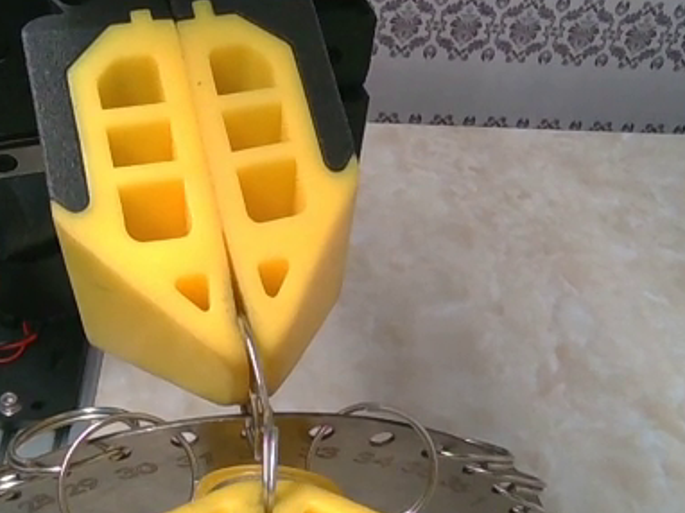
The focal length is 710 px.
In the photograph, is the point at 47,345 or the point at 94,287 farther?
the point at 47,345

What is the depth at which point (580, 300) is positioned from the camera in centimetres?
53.6

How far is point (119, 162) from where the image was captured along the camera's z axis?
0.114 meters

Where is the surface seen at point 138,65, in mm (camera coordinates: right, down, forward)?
(-35, -33, 118)

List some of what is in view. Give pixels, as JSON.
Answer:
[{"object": "keyring", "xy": [151, 483]}]

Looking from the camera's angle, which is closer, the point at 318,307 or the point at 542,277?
the point at 318,307

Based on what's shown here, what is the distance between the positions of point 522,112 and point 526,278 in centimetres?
29.6

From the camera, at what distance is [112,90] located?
117 millimetres

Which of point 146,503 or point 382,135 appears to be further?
point 382,135

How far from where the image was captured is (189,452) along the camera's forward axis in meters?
0.122

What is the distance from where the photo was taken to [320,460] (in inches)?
4.94

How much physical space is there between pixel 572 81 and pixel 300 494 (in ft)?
2.462

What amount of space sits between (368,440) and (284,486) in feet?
0.133

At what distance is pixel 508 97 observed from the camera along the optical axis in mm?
766

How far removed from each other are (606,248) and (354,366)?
25.0cm

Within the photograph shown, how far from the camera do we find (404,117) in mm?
768

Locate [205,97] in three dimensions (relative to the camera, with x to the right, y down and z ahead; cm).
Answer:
(-2.3, -2.7, 11.6)

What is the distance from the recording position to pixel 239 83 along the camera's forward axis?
0.416 ft
